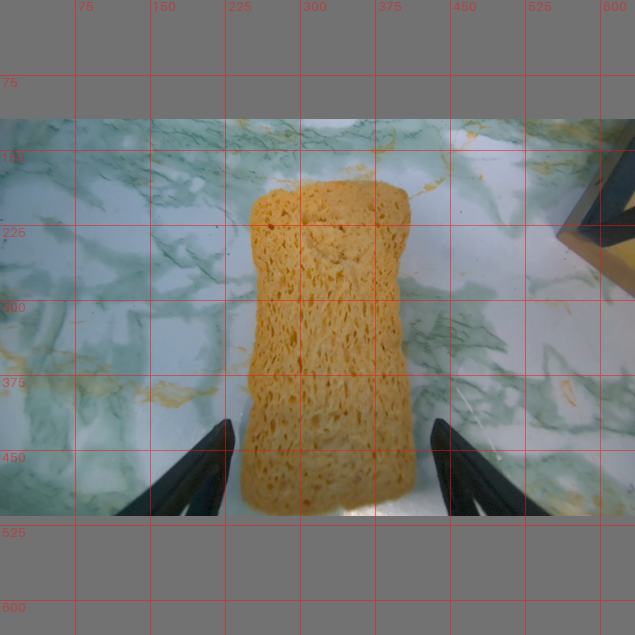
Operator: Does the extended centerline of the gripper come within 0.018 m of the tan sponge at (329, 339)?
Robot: No.
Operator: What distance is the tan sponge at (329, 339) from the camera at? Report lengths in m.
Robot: It's roughly 0.08 m from the lens.
